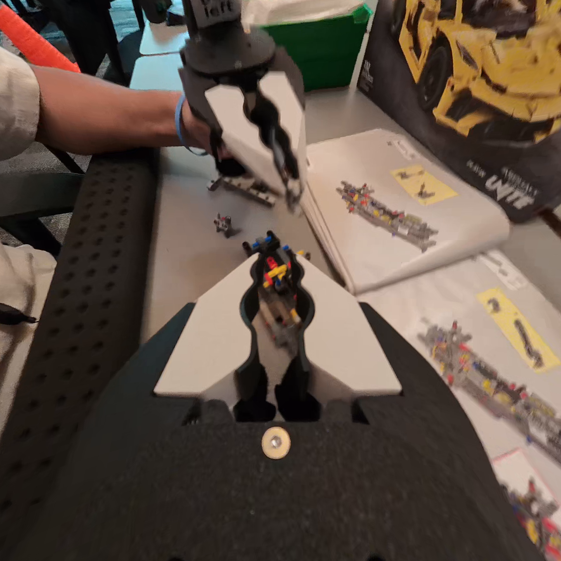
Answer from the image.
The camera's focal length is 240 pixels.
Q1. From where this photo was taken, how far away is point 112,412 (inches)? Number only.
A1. 2.3

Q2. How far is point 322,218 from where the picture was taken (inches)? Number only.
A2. 12.0

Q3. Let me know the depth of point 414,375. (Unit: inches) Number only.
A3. 2.6

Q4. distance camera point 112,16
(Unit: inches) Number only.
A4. 93.7

